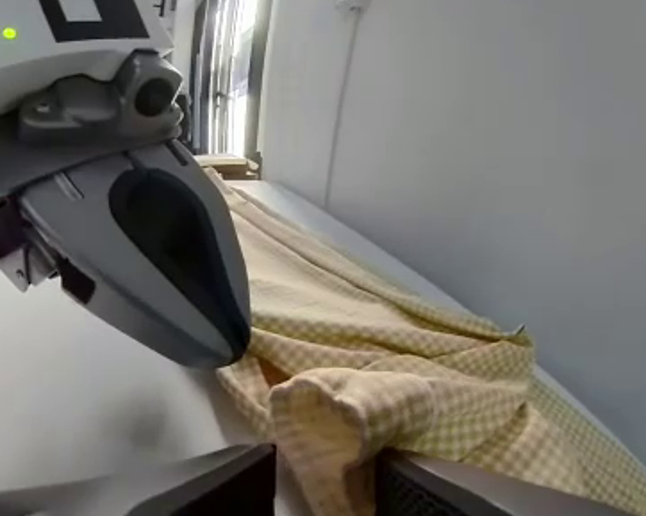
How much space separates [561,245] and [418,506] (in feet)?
1.110

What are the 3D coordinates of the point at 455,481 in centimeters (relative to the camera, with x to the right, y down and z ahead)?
(4.0, 6.3, 5.6)

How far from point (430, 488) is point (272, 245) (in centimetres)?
31.8

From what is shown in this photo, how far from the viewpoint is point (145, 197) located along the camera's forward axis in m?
0.114

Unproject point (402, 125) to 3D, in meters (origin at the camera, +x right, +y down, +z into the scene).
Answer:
(0.134, -0.234, 0.456)

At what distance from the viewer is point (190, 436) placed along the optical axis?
0.113m

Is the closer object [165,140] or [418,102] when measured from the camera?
[165,140]

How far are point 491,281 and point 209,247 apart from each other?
356mm

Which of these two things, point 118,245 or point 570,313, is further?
point 570,313

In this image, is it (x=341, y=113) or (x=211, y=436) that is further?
(x=341, y=113)

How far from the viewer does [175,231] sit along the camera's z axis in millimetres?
131

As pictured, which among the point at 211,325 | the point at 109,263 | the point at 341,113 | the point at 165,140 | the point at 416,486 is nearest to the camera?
the point at 416,486

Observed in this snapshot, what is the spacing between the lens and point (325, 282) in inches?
11.18

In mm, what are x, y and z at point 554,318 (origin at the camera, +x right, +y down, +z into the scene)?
(286, 61, 266)

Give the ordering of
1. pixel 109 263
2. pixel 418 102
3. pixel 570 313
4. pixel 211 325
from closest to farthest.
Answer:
pixel 109 263 < pixel 211 325 < pixel 570 313 < pixel 418 102

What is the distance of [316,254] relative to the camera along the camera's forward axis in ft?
1.123

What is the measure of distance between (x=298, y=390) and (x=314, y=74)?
76.3 cm

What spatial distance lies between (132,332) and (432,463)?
0.125 metres

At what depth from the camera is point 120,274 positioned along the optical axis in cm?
8.6

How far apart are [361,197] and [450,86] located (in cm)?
25.8

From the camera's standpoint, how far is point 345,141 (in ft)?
1.924

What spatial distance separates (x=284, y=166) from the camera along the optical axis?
2.686 ft

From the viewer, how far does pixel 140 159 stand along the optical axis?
0.111 meters
